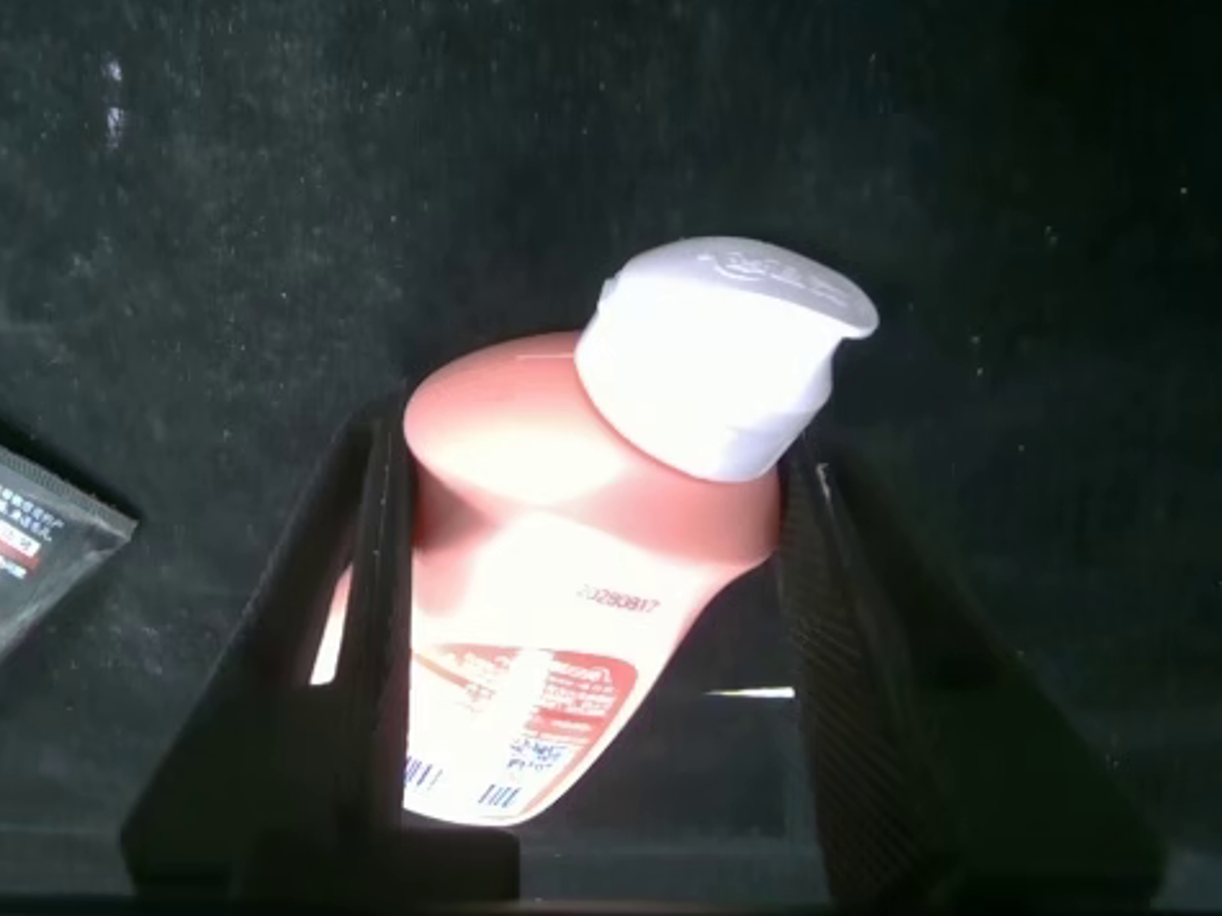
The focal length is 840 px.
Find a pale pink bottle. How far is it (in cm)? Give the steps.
Position in the image: (598, 438)
Edge pixels: (431, 378), (704, 608)
Size in pixels = sqrt((704 - 431)^2 + (608 - 378)^2) = 357 px
Physical size: about 5.1 cm
Distance from the camera = focal length * physical size / size in pixels = 840 * 5.1 / 357 = 12.0 cm
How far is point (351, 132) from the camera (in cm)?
9.6
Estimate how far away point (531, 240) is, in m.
0.10
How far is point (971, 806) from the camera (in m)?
0.08
